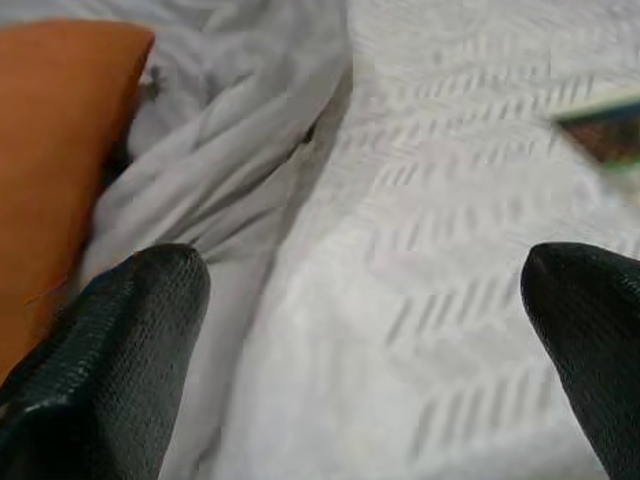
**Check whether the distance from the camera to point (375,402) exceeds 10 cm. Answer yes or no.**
yes

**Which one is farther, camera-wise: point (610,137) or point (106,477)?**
point (610,137)

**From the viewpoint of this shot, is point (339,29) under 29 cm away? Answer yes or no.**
no

